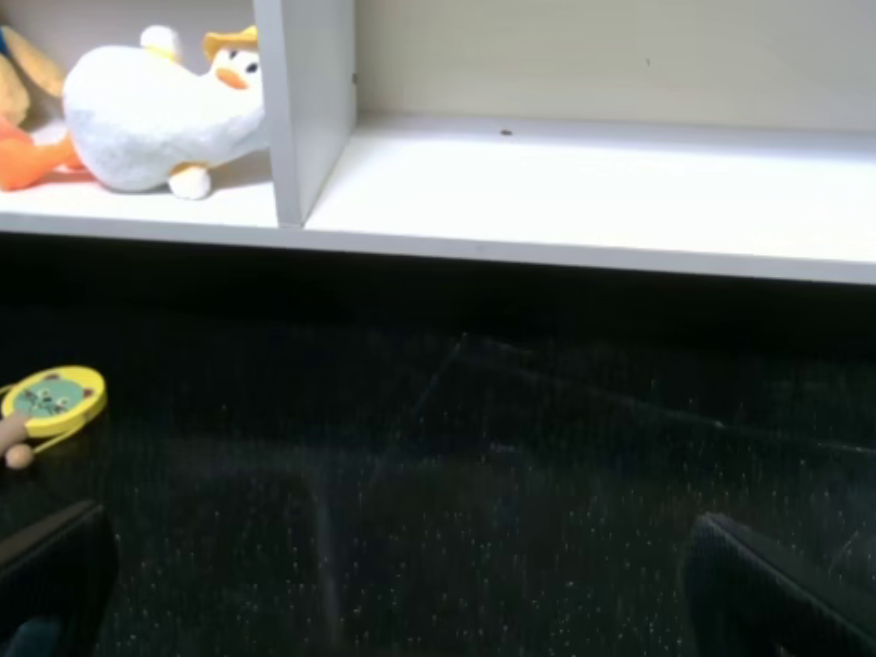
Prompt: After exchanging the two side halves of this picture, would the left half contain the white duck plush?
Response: no

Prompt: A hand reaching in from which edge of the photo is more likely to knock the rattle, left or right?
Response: left

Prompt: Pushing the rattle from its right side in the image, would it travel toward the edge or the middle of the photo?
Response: the edge

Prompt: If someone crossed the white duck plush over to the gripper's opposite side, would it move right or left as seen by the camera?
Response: right

